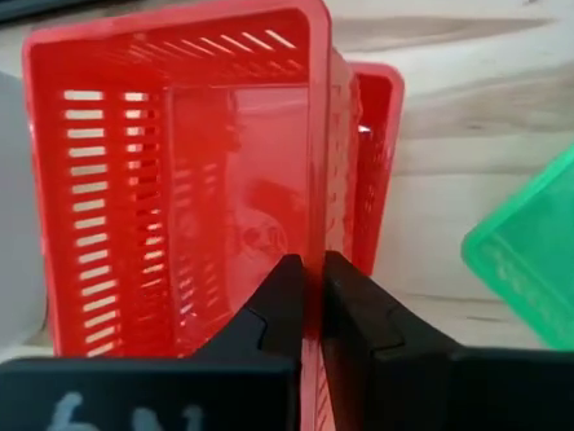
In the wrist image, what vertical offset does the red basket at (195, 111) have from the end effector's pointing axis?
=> Up by 29 mm
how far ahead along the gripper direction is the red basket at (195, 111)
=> 77 mm
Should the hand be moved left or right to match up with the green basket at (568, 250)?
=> Right
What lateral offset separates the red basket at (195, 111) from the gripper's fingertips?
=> Left by 38 mm
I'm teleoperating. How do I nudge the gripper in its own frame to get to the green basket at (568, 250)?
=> Right by 128 mm, then down by 32 mm, then forward by 74 mm
